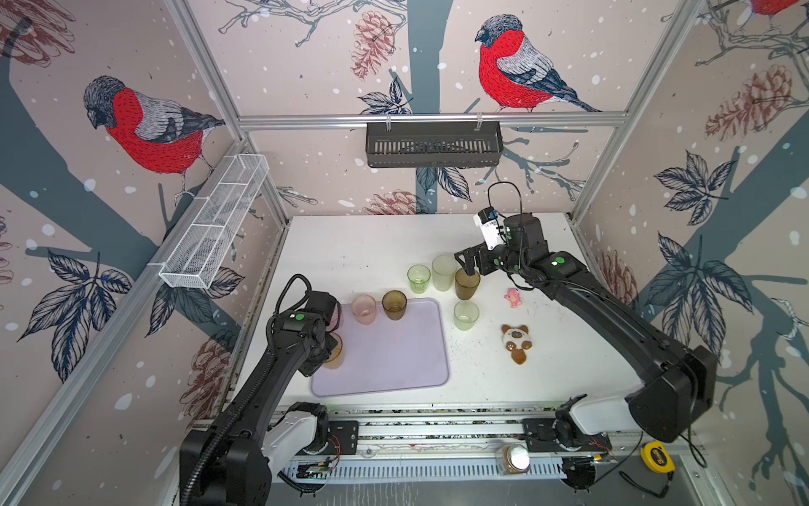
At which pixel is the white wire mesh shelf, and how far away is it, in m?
(203, 243), 0.744 m
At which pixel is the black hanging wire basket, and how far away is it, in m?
(388, 144), 0.953 m
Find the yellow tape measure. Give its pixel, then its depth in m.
(654, 454), 0.700 m
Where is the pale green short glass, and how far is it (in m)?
(465, 313), 0.941 m
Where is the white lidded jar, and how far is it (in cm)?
(516, 456), 62.4 cm
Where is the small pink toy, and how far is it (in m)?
(512, 295), 0.975 m
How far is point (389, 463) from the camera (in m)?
0.715
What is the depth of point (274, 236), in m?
1.231
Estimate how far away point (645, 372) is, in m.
0.434
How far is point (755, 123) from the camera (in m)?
0.585
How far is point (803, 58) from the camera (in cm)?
51.1
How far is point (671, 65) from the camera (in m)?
0.808
